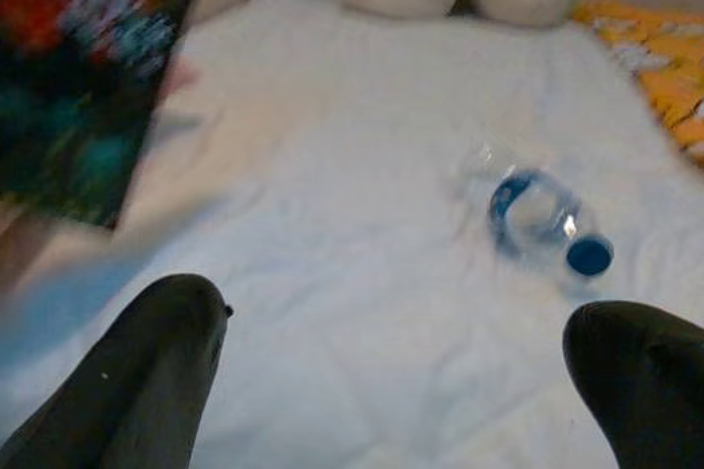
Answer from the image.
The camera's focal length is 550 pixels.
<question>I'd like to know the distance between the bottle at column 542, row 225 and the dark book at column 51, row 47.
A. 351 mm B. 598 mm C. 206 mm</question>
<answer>A</answer>
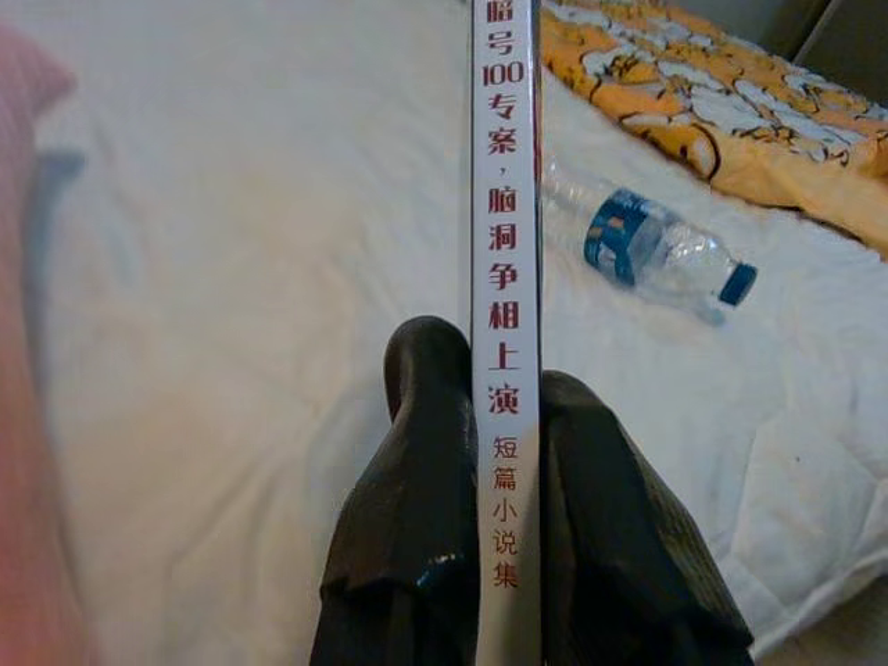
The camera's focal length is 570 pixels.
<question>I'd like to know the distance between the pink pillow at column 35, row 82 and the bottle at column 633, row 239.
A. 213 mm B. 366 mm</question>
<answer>B</answer>
